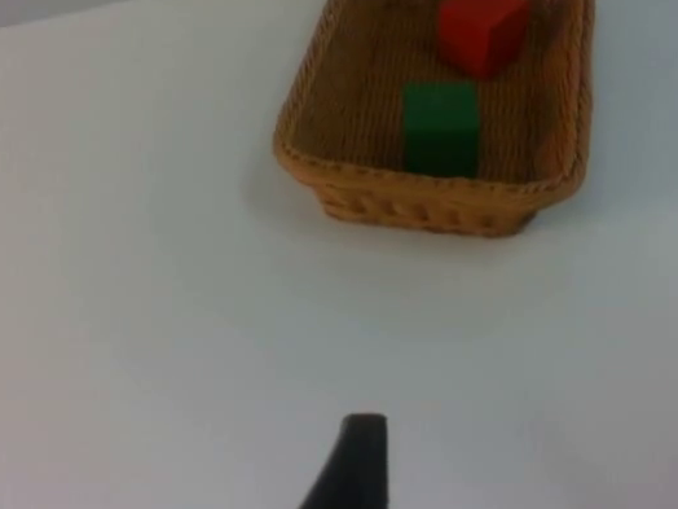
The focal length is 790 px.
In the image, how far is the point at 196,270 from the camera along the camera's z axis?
20.27 inches

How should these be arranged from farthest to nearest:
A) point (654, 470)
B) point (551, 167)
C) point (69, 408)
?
point (551, 167) > point (69, 408) > point (654, 470)

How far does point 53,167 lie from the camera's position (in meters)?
0.583

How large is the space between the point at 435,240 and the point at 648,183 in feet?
0.524

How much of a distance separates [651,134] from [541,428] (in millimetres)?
267

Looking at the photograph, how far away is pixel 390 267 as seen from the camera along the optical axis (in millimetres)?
510

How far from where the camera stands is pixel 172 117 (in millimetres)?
615

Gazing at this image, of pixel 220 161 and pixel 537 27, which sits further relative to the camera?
pixel 537 27

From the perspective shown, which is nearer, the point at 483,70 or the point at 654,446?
the point at 654,446

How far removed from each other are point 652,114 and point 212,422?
0.397 meters

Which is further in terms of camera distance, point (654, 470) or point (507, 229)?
point (507, 229)

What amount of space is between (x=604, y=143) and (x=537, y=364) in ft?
0.673

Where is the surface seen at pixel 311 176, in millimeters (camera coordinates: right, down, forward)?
(-17, -47, 478)

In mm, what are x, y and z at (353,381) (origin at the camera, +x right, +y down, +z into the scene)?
(9, 73, 456)

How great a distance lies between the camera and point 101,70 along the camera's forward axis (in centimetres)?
65.7

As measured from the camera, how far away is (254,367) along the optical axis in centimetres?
46.6

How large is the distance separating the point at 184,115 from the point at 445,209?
239 mm

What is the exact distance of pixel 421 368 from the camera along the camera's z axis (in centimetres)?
46.0

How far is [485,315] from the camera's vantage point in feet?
1.584

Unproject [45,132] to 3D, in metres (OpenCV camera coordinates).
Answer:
(-0.220, -0.092, 0.609)

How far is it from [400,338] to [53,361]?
0.669ft

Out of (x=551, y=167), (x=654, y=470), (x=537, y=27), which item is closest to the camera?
(x=654, y=470)

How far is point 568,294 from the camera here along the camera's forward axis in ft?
1.608
